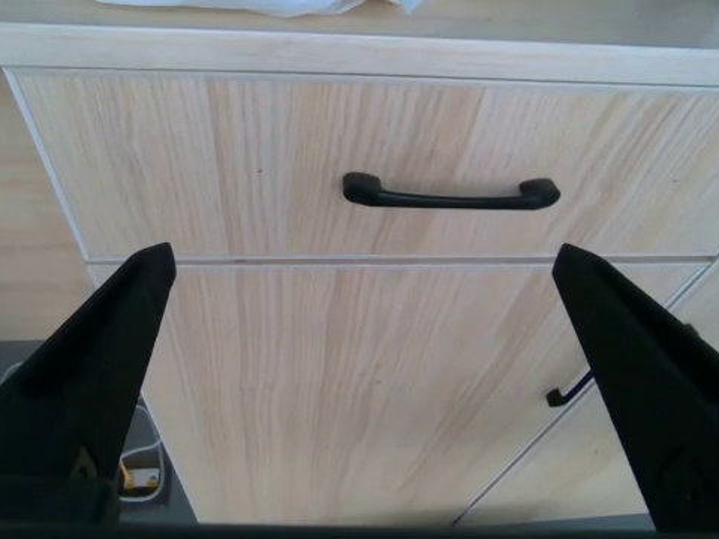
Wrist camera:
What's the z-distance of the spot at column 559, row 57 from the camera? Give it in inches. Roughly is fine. 10 inches.
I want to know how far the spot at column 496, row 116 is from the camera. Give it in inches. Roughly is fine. 11 inches.
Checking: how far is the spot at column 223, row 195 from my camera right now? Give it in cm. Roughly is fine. 29 centimeters.
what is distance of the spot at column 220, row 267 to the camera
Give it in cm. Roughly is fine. 34 centimeters.
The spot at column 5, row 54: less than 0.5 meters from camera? Yes.
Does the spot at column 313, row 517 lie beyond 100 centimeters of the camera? No.
